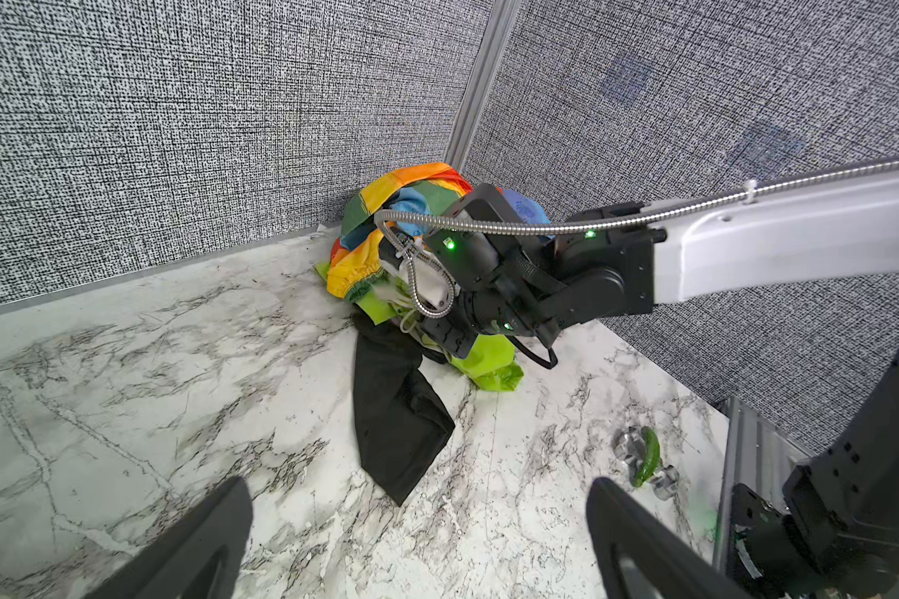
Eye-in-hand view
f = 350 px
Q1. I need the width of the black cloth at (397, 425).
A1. 0.104 m

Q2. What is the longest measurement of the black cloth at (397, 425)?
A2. 0.191 m

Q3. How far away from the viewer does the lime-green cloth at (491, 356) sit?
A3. 0.452 m

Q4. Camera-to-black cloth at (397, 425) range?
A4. 0.402 m

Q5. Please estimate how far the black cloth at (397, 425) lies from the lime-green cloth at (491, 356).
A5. 0.144 m

